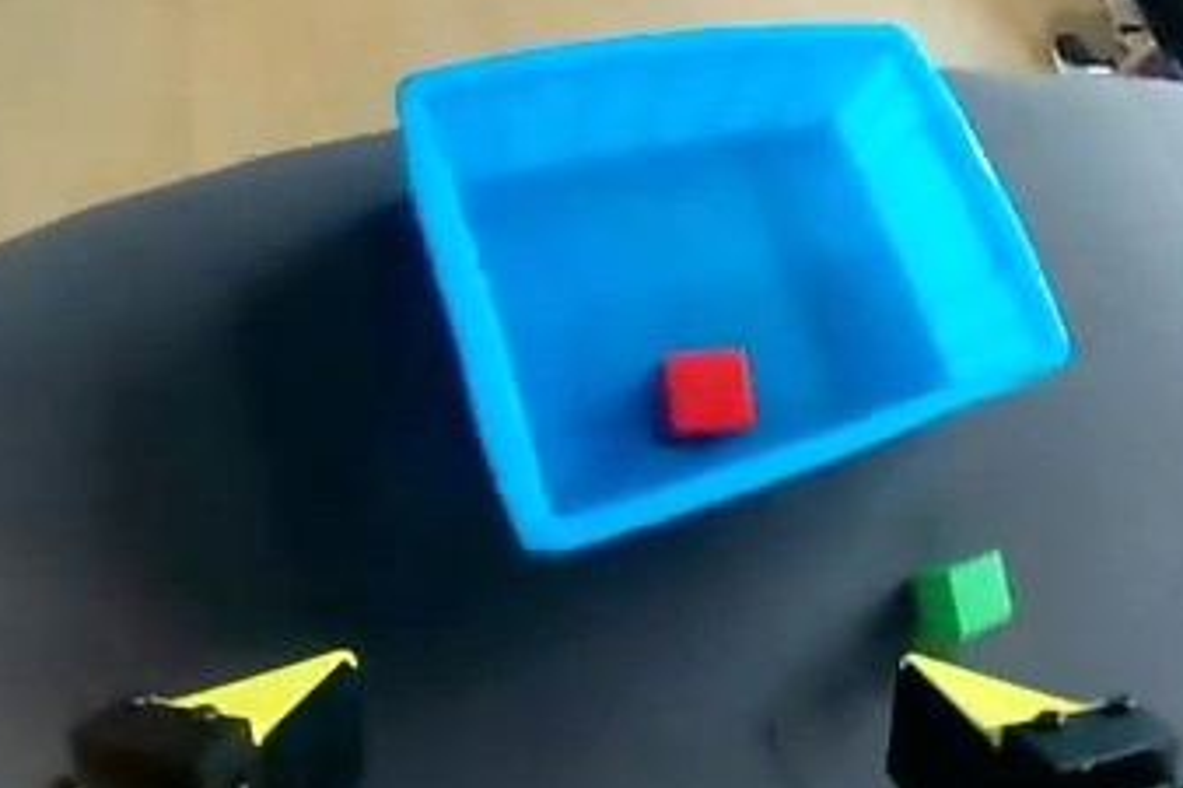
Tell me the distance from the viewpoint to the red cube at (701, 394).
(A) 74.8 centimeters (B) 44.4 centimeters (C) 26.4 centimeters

(C)

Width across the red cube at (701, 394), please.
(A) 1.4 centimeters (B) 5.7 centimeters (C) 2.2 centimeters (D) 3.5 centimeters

(D)

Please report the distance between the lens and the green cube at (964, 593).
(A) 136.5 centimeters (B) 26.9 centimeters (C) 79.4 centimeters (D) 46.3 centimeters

(B)

